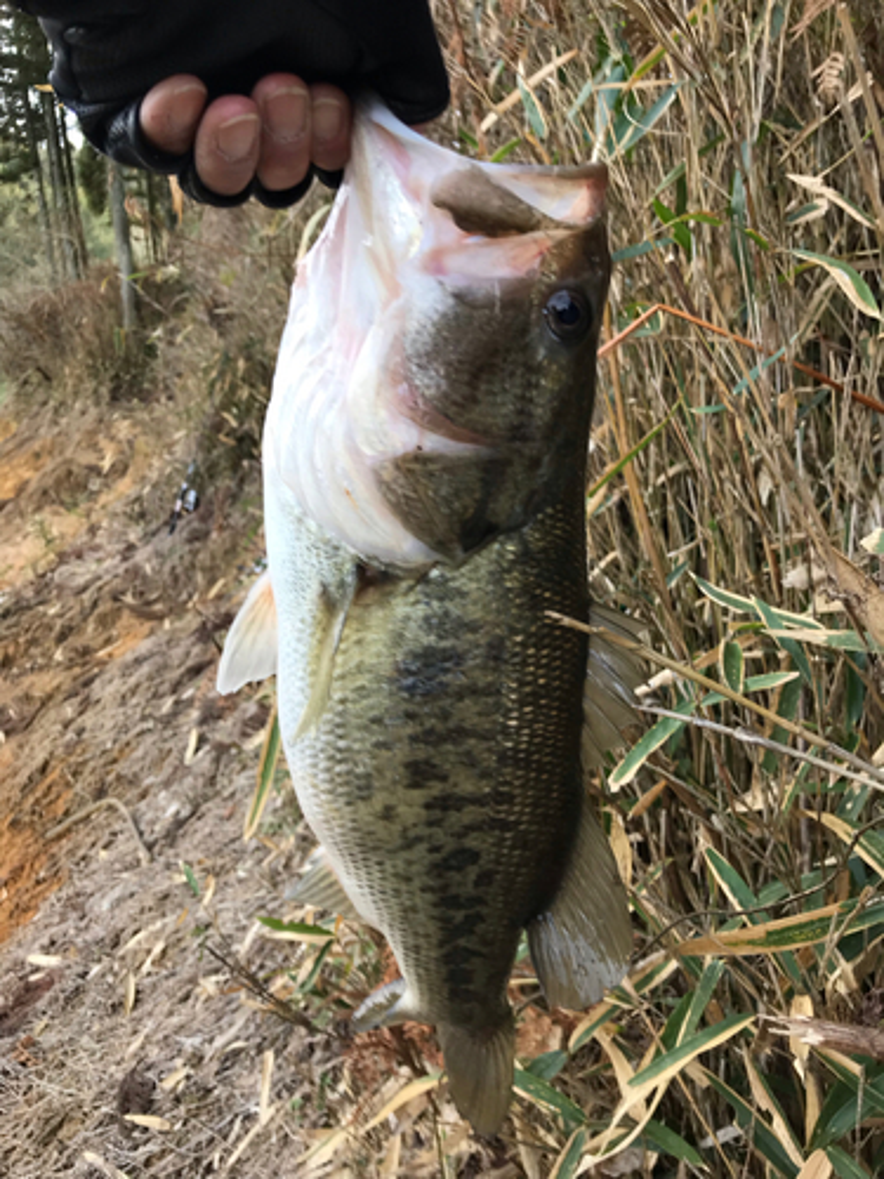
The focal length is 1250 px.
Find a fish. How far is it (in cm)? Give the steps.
Pixel: (444, 585)
Opposite edges: (416, 133), (479, 1130)
Size in pixels = √((479 − 416)² + (1130 − 133)²) = 999 px
True size ≈ 37.0 cm
Distance from the camera = focal length × true size / size in pixels = 1250 × 37.0 / 999 = 46.3 cm
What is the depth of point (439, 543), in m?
0.462
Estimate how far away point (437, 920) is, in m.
0.493
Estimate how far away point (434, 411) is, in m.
0.452
